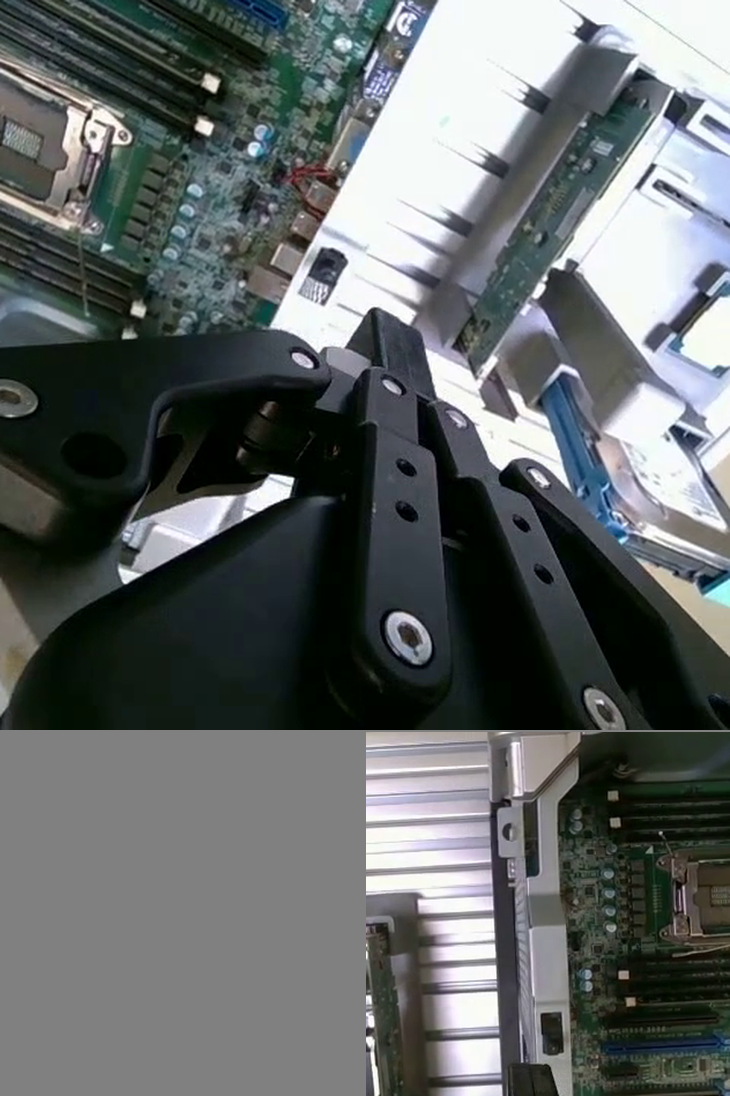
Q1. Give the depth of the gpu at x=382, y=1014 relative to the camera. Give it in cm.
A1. 30.0 centimeters

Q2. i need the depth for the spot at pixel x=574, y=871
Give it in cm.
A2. 36.3 centimeters

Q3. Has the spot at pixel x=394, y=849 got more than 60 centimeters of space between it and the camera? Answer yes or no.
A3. No

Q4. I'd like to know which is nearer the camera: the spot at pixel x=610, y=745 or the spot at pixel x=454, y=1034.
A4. The spot at pixel x=610, y=745

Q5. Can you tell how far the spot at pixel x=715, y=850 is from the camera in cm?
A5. 37.5 centimeters

